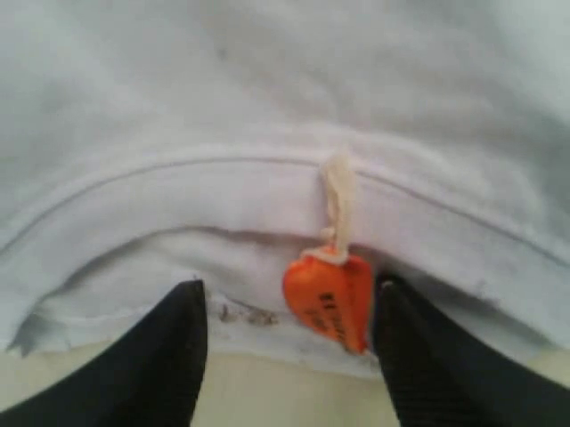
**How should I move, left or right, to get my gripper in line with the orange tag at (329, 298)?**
right

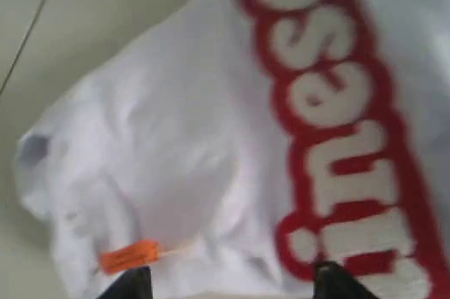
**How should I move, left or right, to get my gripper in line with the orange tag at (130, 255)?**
left

